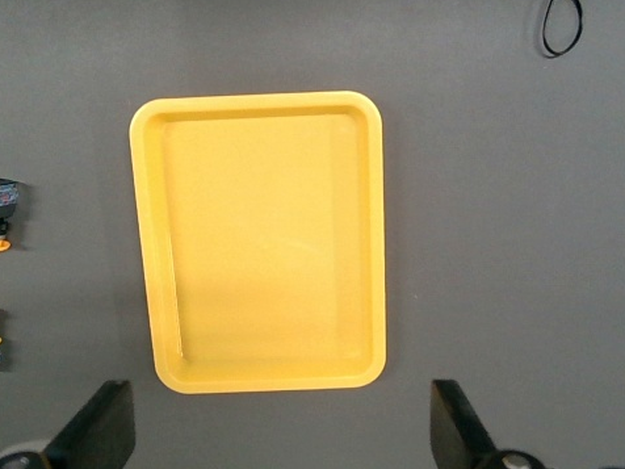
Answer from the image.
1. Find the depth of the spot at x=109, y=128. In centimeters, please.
About 55.7 cm from the camera.
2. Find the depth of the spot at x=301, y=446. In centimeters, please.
About 64.3 cm from the camera.
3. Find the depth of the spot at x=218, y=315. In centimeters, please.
About 60.4 cm from the camera.
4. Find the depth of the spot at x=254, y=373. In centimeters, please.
About 60.8 cm from the camera.
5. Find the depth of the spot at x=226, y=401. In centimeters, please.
About 63.0 cm from the camera.
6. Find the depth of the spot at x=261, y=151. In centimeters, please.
About 56.1 cm from the camera.
